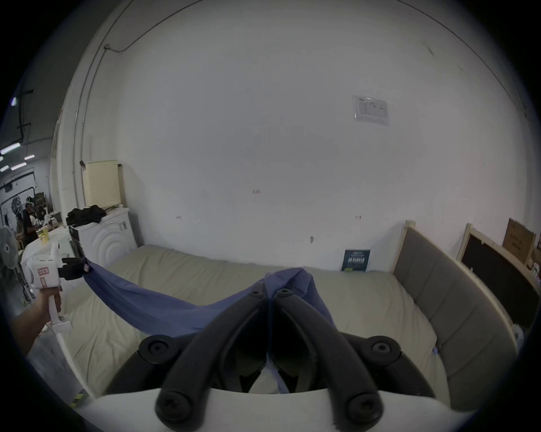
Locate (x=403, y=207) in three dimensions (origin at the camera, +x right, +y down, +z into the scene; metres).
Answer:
(0.842, -0.057, 0.784)

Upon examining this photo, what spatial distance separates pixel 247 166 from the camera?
0.920 m

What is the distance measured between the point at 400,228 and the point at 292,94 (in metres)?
1.067

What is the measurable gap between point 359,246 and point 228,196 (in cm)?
90.7

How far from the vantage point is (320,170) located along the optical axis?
0.842 metres

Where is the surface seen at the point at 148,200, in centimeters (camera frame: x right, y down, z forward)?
(-110.5, -14.1, 117.7)

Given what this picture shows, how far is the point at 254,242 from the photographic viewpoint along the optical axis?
105.8cm

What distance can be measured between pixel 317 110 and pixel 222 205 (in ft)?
2.719

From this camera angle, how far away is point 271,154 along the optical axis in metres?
0.871

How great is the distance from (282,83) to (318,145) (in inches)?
17.18

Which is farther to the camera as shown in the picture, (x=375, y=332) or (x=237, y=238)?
(x=237, y=238)

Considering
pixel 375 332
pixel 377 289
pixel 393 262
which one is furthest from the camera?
pixel 393 262

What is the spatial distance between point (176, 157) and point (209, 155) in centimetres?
30.0

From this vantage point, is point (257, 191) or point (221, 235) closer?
point (257, 191)

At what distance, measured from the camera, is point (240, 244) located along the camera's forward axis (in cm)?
108.9

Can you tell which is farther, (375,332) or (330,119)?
(330,119)

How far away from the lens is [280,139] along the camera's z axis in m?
0.834

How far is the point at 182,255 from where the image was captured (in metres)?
1.073

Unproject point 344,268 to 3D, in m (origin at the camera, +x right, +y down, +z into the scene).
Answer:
(0.479, 0.340, 0.928)

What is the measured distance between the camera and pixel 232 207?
1016mm

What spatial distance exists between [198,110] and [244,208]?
0.762m

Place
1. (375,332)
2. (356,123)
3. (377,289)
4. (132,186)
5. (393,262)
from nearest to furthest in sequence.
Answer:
(375,332)
(377,289)
(356,123)
(393,262)
(132,186)

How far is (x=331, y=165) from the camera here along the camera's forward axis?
0.823m
